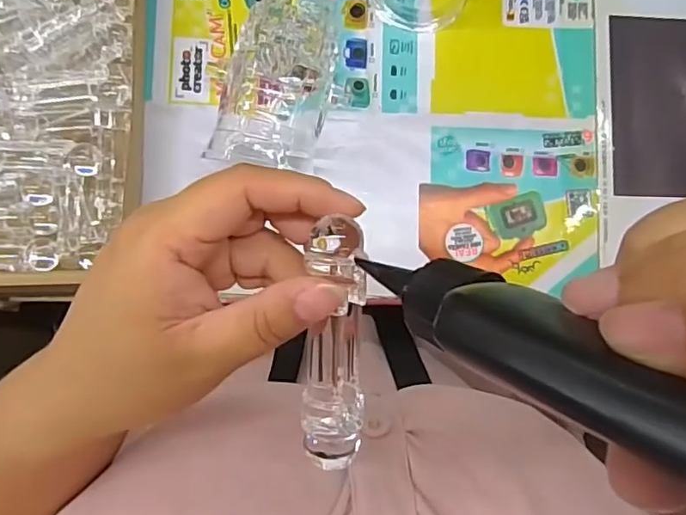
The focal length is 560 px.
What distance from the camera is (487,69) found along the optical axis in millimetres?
428

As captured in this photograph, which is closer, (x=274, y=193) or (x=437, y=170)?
(x=274, y=193)

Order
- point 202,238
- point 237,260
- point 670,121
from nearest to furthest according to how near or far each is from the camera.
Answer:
point 202,238 < point 237,260 < point 670,121

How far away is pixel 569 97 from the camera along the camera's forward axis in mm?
429

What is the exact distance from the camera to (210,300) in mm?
202

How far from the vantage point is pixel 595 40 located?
0.427 m

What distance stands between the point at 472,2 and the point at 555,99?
0.336 feet

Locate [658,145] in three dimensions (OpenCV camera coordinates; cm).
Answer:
(28.2, -10.0, 47.7)

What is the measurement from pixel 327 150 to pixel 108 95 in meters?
0.154

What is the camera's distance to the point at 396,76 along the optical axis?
1.405 ft

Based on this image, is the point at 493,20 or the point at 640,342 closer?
the point at 640,342

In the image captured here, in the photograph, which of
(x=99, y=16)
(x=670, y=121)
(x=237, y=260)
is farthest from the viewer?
(x=670, y=121)

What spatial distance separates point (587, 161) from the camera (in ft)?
1.395

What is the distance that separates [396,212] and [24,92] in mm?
269

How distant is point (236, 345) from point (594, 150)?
13.68 inches

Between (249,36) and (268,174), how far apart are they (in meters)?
0.235

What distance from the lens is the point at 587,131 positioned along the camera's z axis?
42.5 centimetres

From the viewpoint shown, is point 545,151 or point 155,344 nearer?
point 155,344

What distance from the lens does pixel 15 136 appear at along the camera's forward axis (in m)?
0.382

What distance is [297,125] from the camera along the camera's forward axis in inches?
15.58

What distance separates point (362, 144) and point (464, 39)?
0.117 m

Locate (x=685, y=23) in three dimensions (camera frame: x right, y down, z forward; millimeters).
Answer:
(302, -207, 463)

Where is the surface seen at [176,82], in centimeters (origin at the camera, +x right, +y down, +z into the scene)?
(-12.5, -13.4, 42.2)
